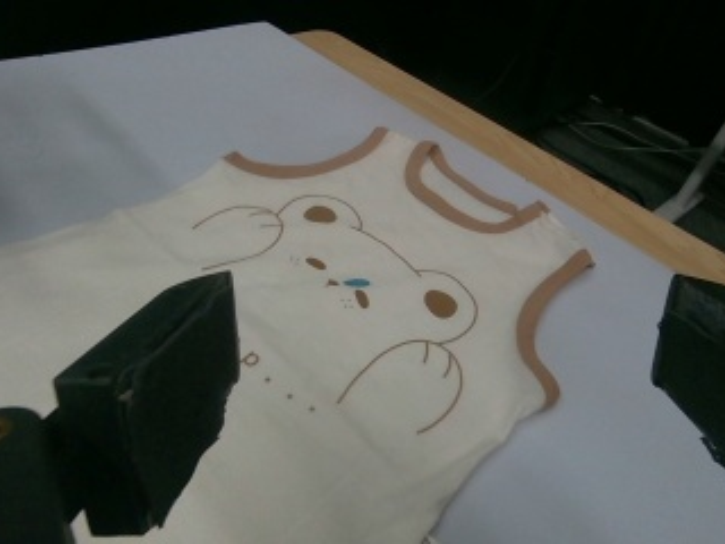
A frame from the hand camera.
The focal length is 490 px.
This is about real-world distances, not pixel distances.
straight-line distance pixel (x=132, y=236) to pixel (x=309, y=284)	116 mm
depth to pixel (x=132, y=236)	318 mm
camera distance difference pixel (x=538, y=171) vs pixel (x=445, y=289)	158 mm
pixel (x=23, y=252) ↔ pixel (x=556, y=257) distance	338 mm
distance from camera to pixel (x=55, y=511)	50 mm
